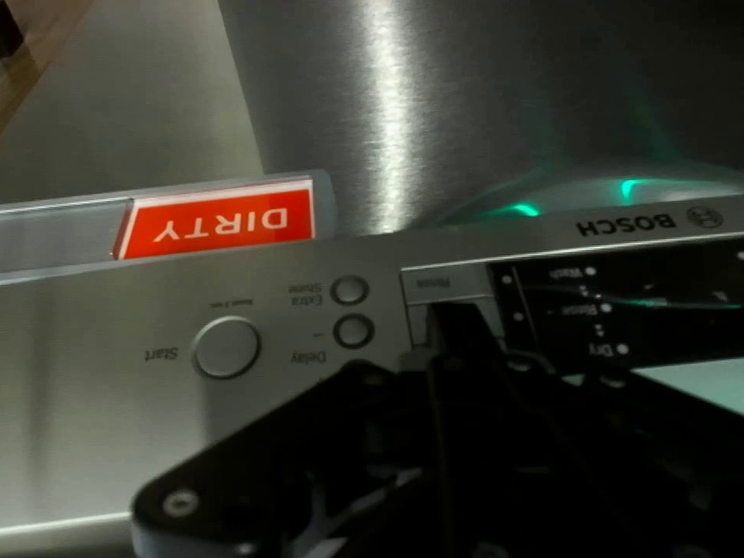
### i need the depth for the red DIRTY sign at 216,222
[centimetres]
23.7 centimetres.

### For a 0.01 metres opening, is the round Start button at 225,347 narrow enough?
No.

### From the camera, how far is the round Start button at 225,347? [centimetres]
18.4 centimetres.

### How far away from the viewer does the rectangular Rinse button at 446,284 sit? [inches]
7.6 inches.

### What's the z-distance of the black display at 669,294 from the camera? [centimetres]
18.6 centimetres.

